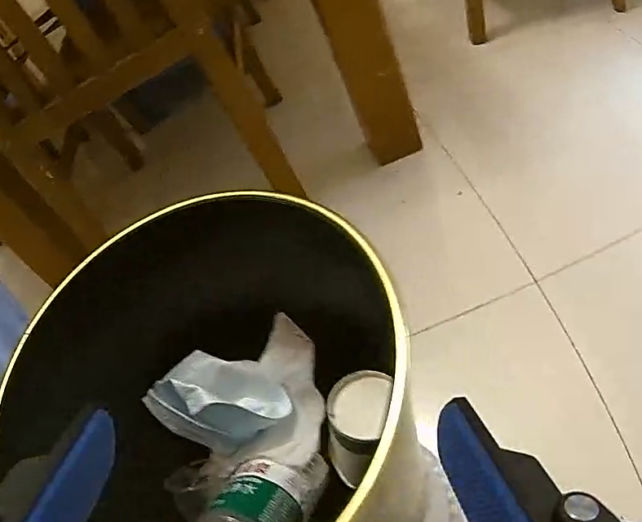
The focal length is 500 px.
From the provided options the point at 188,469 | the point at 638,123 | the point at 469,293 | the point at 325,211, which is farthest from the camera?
the point at 638,123

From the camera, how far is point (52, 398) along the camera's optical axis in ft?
0.936

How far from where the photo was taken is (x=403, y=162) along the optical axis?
36.42 inches

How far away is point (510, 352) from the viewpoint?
0.632 metres

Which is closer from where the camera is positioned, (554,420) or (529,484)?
(529,484)

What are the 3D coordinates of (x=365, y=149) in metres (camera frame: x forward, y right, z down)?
(0.987, 0.092, -0.222)

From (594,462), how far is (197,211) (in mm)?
530

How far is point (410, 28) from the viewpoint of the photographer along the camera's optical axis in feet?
4.059

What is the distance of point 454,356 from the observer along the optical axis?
659 mm

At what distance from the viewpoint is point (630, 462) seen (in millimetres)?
484

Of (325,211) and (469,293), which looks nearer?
(325,211)

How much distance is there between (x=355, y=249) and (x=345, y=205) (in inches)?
26.45

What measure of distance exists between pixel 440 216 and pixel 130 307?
59.9cm

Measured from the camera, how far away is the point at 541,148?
2.720 ft

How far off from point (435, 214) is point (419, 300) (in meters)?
0.166

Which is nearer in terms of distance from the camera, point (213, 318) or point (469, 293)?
point (213, 318)

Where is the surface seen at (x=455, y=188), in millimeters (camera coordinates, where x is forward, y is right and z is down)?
(842, 234, -125)

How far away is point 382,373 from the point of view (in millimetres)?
324

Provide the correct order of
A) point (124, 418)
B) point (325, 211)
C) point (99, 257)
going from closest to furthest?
point (325, 211)
point (99, 257)
point (124, 418)

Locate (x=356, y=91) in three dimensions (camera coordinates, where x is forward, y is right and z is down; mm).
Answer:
(806, 63, -283)

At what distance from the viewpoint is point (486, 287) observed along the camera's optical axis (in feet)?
2.317

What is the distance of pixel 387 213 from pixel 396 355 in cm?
68.6

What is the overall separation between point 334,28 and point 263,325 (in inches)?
21.24
